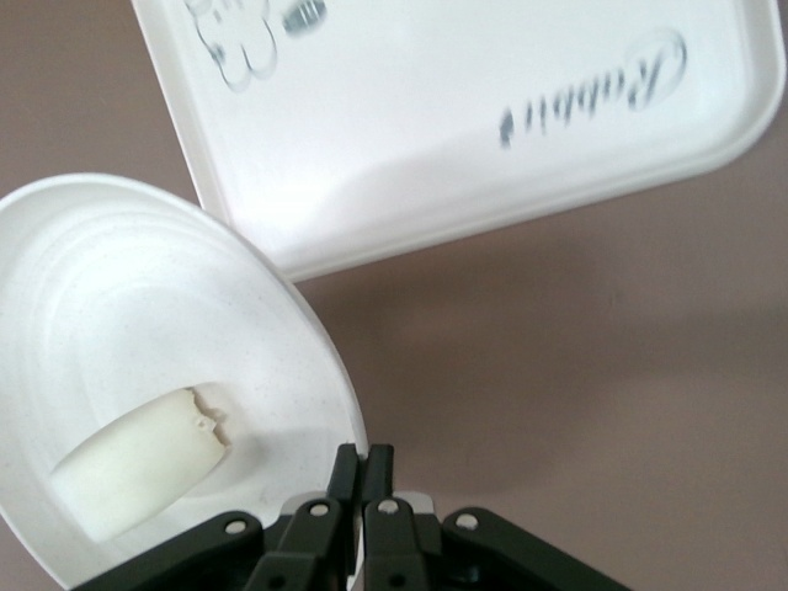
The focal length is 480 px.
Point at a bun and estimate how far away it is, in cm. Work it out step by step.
Position in the image: (139, 459)
Endpoints: (112, 421), (168, 505)
Apparent size = sqrt((168 - 112)**2 + (505 - 421)**2) = 101 px
Actual size ~ 3.7 cm
Distance from the camera = focal length * actual size / apparent size = 480 * 3.7 / 101 = 17.6 cm
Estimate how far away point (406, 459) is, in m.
0.311
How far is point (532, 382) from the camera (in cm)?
27.1
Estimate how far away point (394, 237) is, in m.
0.277
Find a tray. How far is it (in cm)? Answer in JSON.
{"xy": [456, 137], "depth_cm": 25.1}
